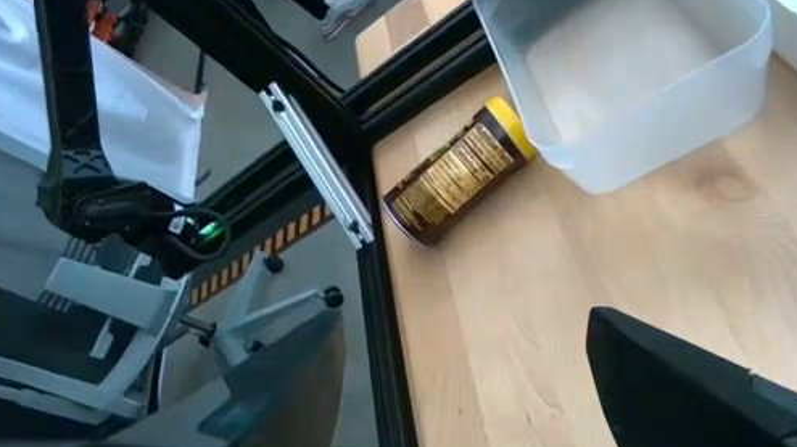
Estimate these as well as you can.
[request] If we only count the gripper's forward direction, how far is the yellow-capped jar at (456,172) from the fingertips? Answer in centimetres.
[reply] 24.9
